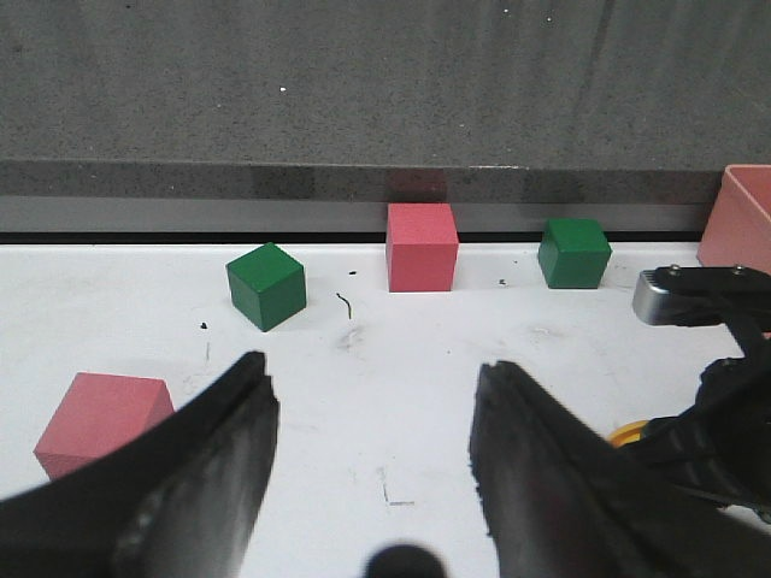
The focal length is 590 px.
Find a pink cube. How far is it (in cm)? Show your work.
Position in the image: (422, 241)
Edges: (422, 204), (422, 290)
Size in pixels = 290 - 204 = 86 px
Actual size ≈ 8.1 cm
Distance = focal length * actual size / size in pixels = 590 * 8.1 / 86 = 55.6 cm
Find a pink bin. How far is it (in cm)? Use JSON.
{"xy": [737, 234], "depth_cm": 53.6}
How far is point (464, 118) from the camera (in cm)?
61.5
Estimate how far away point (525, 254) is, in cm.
60.1
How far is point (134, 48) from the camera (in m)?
0.698
